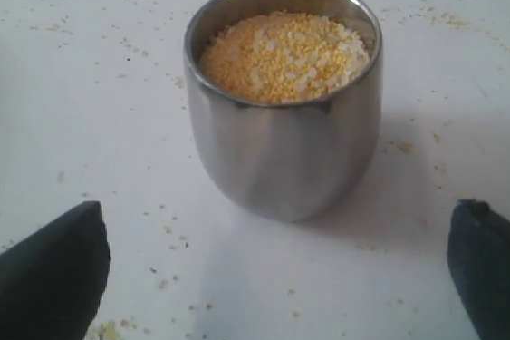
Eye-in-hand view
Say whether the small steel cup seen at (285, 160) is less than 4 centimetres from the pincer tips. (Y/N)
Y
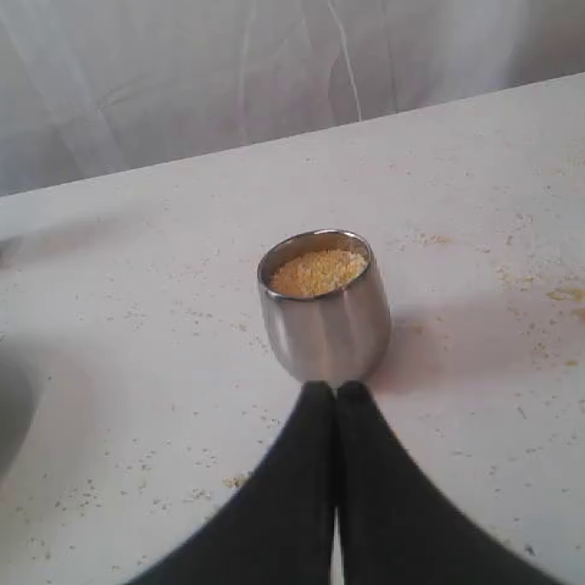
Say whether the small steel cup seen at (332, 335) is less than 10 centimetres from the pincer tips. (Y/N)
N
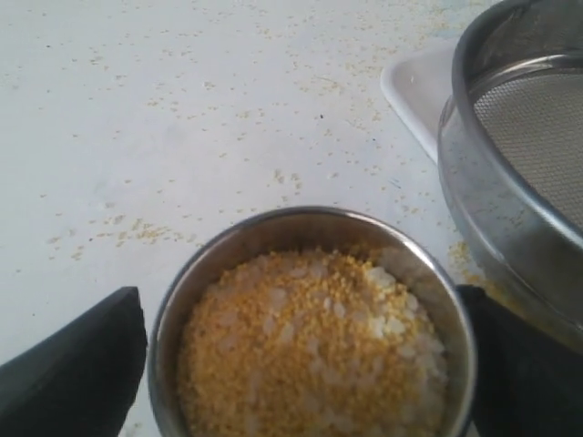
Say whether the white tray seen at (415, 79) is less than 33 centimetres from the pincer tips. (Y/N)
Y
